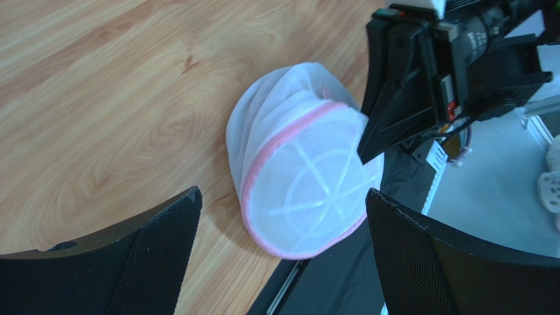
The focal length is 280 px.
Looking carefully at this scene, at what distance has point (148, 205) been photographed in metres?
0.24

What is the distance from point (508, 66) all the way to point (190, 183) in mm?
367

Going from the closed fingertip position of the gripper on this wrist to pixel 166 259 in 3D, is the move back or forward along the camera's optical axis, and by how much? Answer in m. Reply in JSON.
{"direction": "back", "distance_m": 0.042}

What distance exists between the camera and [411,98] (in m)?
0.25

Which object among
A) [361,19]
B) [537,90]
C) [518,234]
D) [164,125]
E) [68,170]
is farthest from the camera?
[518,234]

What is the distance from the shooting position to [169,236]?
0.11 m

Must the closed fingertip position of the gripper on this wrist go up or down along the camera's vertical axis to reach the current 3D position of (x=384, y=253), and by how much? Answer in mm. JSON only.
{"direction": "down", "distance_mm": 21}

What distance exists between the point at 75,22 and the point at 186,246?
9.24 inches

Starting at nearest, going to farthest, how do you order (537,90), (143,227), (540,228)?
1. (143,227)
2. (537,90)
3. (540,228)

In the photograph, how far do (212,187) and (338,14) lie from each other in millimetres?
309

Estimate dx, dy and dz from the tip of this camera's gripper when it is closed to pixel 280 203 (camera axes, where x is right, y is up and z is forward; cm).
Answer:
(-0.2, -1.8, 9.3)

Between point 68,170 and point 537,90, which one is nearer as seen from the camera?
point 68,170

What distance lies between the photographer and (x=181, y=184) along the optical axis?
257 millimetres

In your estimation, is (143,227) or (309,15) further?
(309,15)

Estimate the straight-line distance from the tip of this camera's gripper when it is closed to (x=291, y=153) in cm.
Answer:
8.4

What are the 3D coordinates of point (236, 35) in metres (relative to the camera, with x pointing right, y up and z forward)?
(-0.052, 0.139, 0.316)

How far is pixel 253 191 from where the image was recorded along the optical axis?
23.2 cm

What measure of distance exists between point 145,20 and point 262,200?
0.674ft

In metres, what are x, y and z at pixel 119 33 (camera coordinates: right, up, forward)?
(-0.149, 0.116, 0.256)

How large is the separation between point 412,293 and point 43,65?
293mm

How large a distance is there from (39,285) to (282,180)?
0.19m

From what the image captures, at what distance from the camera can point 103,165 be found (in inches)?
9.06

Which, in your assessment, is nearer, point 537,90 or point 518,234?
point 537,90

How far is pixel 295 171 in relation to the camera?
0.775ft

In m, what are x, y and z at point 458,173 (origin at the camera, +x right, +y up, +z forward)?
(0.290, -0.023, 0.470)

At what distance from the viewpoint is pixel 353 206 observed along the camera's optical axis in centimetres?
28.2

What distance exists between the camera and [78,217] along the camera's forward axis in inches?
8.48
